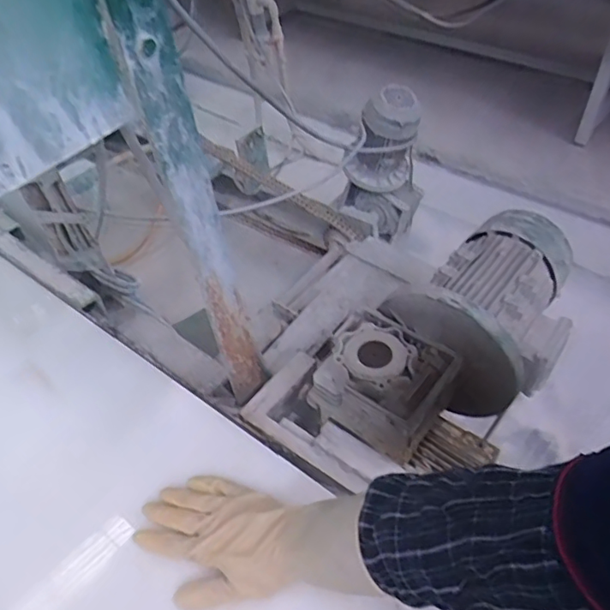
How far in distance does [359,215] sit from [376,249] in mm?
365

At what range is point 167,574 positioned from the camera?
1.765 feet

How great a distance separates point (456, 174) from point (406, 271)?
1.033 meters

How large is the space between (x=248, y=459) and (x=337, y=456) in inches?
4.34

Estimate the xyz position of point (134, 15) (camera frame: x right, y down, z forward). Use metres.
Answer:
(-0.125, -0.211, 0.390)

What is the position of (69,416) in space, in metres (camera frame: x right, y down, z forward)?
(-0.303, 0.144, 0.688)

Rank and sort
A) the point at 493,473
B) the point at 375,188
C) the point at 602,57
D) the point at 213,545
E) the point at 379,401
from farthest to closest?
the point at 602,57, the point at 375,188, the point at 379,401, the point at 213,545, the point at 493,473

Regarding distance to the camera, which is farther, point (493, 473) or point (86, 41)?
point (86, 41)

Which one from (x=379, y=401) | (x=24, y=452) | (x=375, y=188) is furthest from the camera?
(x=375, y=188)

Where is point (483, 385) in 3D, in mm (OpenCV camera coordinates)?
(209, 95, 625)

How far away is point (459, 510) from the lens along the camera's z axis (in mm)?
339

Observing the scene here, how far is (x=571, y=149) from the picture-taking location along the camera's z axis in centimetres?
222.2

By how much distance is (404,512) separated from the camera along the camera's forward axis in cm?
37.7

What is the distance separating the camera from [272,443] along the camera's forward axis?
681 mm

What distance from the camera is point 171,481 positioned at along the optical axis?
0.625 metres

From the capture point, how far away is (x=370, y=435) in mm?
622

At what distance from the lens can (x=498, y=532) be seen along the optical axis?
1.021ft

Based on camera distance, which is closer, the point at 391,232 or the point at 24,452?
the point at 24,452

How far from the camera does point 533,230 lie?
70.1 centimetres

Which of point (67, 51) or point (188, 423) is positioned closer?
point (67, 51)

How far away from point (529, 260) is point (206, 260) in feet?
1.335

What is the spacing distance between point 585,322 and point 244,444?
1.392 meters

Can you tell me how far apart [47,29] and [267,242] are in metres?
1.317
